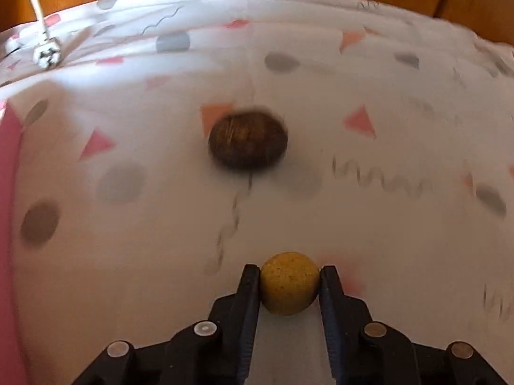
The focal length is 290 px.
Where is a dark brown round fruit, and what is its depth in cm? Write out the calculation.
Pixel: (248, 138)
Opposite edges: (209, 149), (287, 134)
Apparent span = sqrt((287 - 209)^2 + (149 - 134)^2) = 79 px
Real span: about 4.4 cm
Depth = focal length * real span / apparent span = 290 * 4.4 / 79 = 16.2 cm
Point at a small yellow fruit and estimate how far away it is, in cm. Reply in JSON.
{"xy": [289, 289], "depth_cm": 10.6}
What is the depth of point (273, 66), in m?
0.22
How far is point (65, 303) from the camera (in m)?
0.10
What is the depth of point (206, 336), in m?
0.07
